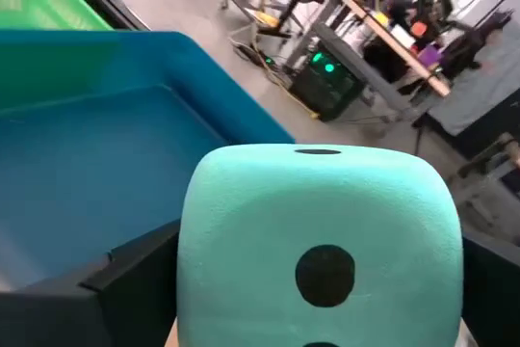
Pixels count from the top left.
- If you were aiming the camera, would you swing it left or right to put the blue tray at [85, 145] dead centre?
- left
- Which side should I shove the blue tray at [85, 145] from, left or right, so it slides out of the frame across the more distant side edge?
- left
